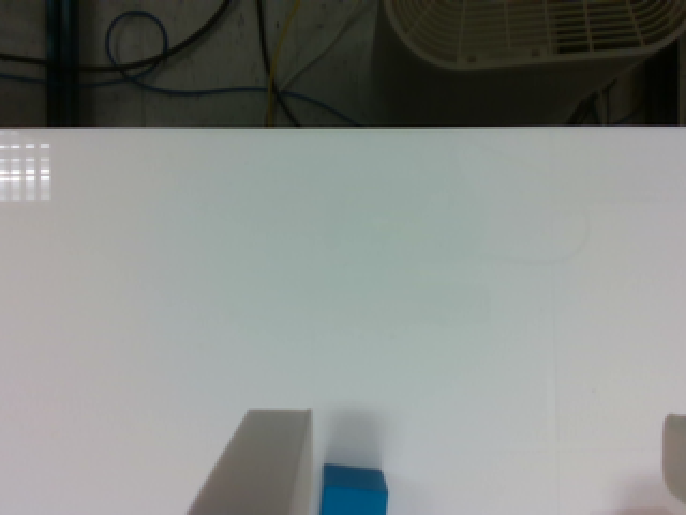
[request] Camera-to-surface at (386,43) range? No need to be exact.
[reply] roughly 88 centimetres
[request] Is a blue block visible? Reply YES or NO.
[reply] YES
